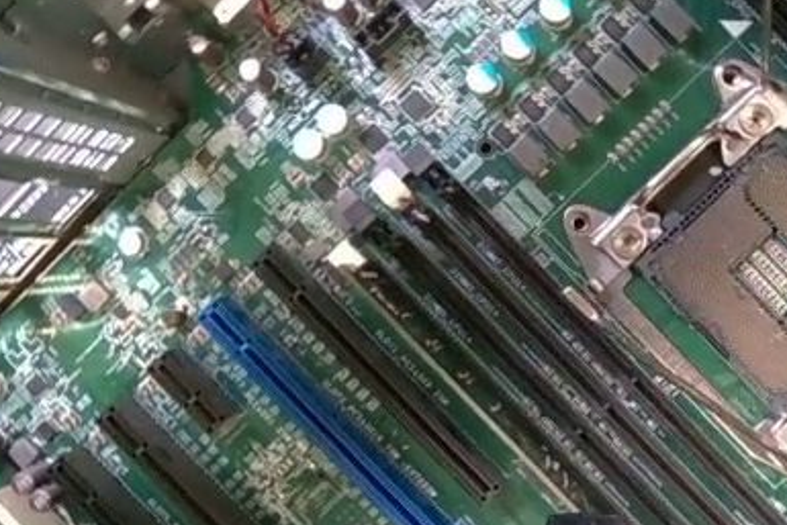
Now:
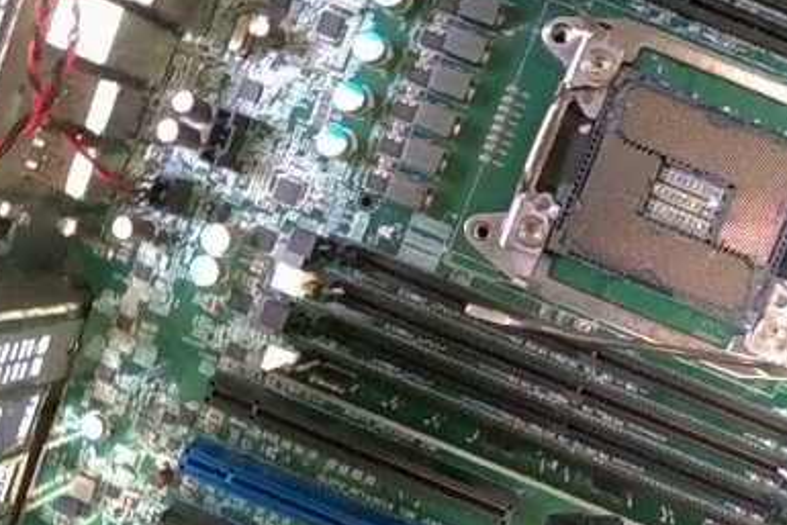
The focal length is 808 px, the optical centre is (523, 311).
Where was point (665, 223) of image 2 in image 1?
[750, 289]
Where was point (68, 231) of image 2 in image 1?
[196, 50]
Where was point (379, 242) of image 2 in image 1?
[480, 190]
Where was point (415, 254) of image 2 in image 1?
[509, 216]
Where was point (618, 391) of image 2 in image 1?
[639, 422]
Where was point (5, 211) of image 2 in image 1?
[151, 4]
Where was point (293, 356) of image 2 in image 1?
[360, 260]
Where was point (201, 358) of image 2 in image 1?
[263, 223]
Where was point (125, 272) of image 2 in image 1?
[227, 112]
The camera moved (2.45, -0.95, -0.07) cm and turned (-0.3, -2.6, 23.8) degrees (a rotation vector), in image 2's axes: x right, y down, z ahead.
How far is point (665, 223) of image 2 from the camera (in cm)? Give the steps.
Match in image 1: (750, 289)
Lens distortion: small
With the camera's turn undone = (750, 289) rotated by (0.3, 2.6, -23.8) degrees = (760, 186)
Shift in x = 760 - 665 = 95 px
Pixels from centre = 760 - 523 = 237 px
Depth = (focal length × move right - pixels from centre × move ahead) / shift = (808 × 2.45 - 237 × (-0.07)) / 95 = (1979.6 - (-16.59)) / 95 = 1996.19 / 95 = 21.0 cm
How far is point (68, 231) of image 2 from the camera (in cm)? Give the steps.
Match in image 1: (196, 50)
Lens distortion: small
With the camera's turn undone = (196, 50) rotated by (0.3, 2.6, -23.8) degrees = (160, 195)
Shift in x = 160 - 68 = 92 px
Pixels from centre = 160 - 523 = -363 px
Depth = (focal length × move right - pixels from centre × move ahead) / shift = (808 × 2.45 - (-363) × (-0.07)) / 92 = (1979.6 - 25.41) / 92 = 1954.19 / 92 = 21.2 cm
